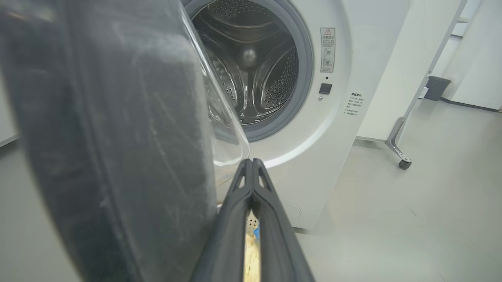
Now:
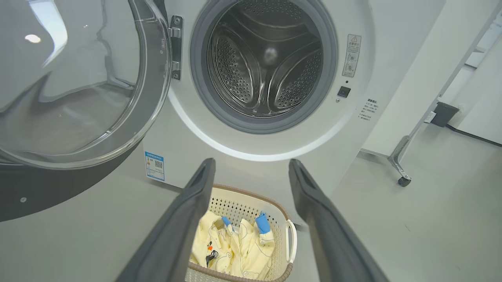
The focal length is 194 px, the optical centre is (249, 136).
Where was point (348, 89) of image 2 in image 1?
[329, 85]
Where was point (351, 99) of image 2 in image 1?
[334, 95]
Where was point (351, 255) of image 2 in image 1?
on the gripper
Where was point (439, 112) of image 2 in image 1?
[431, 86]
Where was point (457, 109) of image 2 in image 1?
[449, 81]
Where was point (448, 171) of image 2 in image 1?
[448, 146]
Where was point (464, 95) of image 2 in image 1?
[455, 66]
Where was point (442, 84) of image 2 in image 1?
[430, 60]
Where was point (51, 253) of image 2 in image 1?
out of view
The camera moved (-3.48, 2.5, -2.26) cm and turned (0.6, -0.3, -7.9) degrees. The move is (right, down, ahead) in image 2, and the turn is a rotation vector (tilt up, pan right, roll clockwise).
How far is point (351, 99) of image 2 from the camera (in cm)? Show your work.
Same point in image 1: (334, 95)
Lens distortion: small
Corrected for the turn = (334, 95) rotated by (-0.6, 0.3, 7.9) degrees = (340, 109)
Shift in x = 340 - 351 = -11 px
Pixels from centre = 340 - 249 = 91 px
Depth = (focal length × move right - pixels from centre × move ahead) / shift = (194 × (-3.48) - 91 × (-2.26)) / (-11) = (-675.12 - (-205.66)) / (-11) = -469.46 / (-11) = 42.7 cm
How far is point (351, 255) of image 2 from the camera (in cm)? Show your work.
Same point in image 1: it moves with the camera, so can't triangulate
Depth by eye ≈ 6.0 cm
